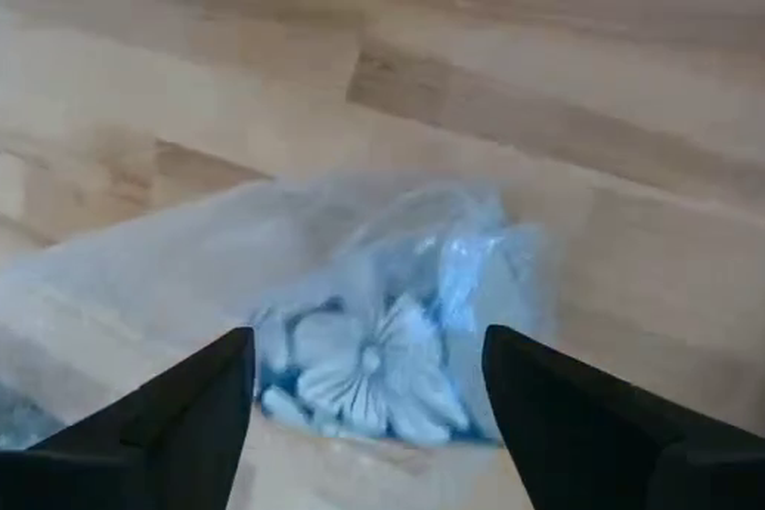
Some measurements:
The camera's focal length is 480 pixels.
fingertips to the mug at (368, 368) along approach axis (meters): 0.110
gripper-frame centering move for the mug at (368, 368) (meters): 0.008 right / 0.075 down
